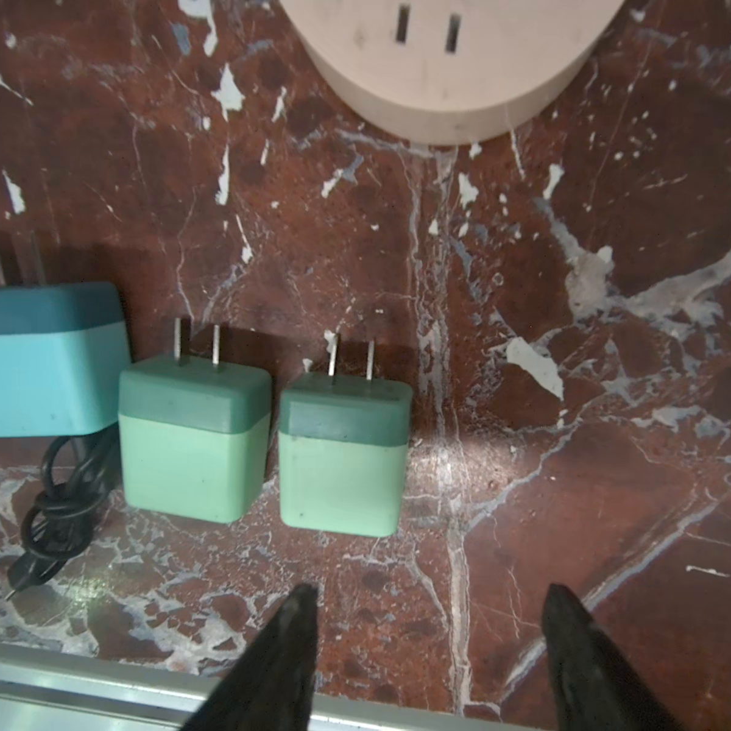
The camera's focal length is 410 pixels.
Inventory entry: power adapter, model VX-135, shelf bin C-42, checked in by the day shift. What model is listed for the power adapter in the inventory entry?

The power adapter's model is listed as VX-135.

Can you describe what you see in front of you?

Three two-tone blocky plug adapters, one blue and two green, sit in a row on a reddish-brown marbled surface with pale veins and patches. A bundled black cable lies below the blue one, and part of a round beige object with two slots shows at the top. Your two dark gripper fingers are at the bottom, near a pale metallic edge.

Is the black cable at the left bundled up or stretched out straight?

Bundled up

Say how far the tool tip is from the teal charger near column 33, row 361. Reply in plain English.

Straight-line range from the fingertips to the teal charger near column 33, row 361: 5.3 in.

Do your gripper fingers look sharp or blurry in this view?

Blurry

